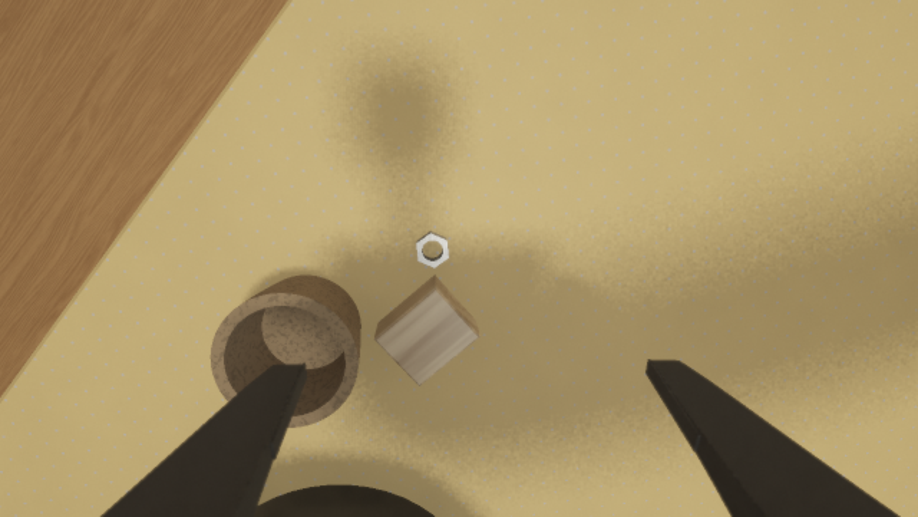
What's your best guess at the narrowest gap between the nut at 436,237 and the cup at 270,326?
3.3 centimetres

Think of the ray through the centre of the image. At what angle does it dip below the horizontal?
77 degrees

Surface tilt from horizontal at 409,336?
0 degrees

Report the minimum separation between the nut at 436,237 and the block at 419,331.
0.4 centimetres

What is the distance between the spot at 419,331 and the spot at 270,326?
6.6 centimetres

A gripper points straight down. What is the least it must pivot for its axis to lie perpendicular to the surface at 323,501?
72 degrees

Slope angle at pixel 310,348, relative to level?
0 degrees

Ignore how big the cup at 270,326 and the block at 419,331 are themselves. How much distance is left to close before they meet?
0.5 centimetres

